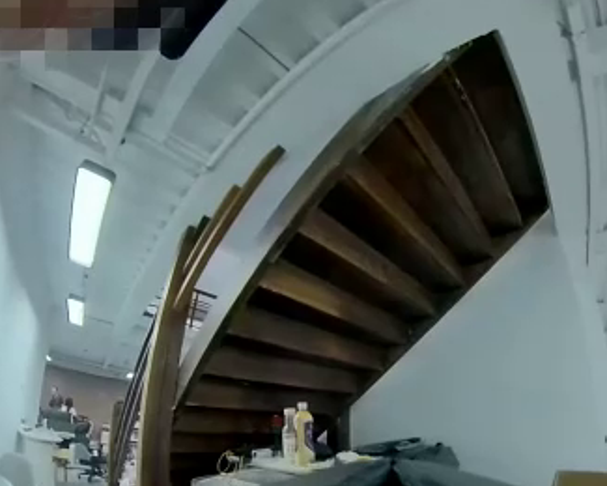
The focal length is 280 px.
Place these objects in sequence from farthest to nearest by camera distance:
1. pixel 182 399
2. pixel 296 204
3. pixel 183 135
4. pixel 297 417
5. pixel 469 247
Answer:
1. pixel 183 135
2. pixel 469 247
3. pixel 182 399
4. pixel 296 204
5. pixel 297 417

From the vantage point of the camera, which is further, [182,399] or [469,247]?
[469,247]

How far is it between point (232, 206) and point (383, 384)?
1.557 metres

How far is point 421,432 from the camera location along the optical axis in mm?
1459

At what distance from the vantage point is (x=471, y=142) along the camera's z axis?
120.1 cm

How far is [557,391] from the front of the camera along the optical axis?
99.2 centimetres

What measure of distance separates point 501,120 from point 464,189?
1.367 ft

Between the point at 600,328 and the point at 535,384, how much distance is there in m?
1.064

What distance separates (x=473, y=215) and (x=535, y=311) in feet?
2.418

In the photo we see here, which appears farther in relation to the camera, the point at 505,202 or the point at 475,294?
the point at 475,294

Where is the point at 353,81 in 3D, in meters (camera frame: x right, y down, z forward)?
(0.161, -0.641, 1.104)

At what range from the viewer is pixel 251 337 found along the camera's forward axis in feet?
4.513

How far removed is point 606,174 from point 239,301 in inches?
93.02

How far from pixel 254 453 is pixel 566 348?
69.56 inches

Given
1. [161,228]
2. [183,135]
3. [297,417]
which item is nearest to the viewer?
[297,417]

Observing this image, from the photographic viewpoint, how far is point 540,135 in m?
1.033

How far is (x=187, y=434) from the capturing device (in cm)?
163.3

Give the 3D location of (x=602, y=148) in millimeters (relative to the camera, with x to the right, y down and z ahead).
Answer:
(1693, -744, 1142)

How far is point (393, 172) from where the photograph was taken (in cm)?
125.8

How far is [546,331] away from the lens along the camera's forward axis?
121.0 centimetres

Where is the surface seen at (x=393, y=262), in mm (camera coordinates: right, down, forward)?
(499, 98, 1558)

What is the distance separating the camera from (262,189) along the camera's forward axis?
166.2 cm

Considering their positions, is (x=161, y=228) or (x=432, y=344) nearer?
(x=432, y=344)
